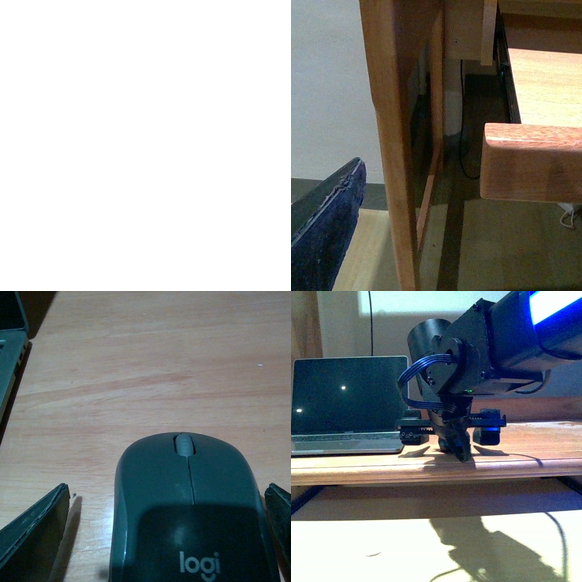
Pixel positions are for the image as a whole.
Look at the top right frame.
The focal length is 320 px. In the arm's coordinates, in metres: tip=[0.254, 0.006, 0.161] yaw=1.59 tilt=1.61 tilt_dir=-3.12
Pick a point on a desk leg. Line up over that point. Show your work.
Desk leg: pixel (392, 110)
Going straight down, the gripper lands at: (479, 275)
Offset right in the image ≈ -0.092 m
Offset up in the image ≈ 0.266 m
Image right, in the arm's axes = (cos(yaw), sin(yaw)) = (cos(1.59), sin(1.59)) = (-0.019, 1.000)
Image up, in the arm's axes = (-sin(yaw), cos(yaw)) = (-1.000, -0.019)
Move = offset right · image right + offset up · image up = -0.092 · (-0.019, 1.000) + 0.266 · (-1.000, -0.019) = (-0.264, -0.097) m
Goal = tip + move = (0.254, 0.006) + (-0.264, -0.097) = (-0.010, -0.091) m
Length of the move = √((-0.264)² + (-0.097)²) = 0.281 m
Lined up before the move (within 0.02 m)? 0.281 ≥ 0.02, so no
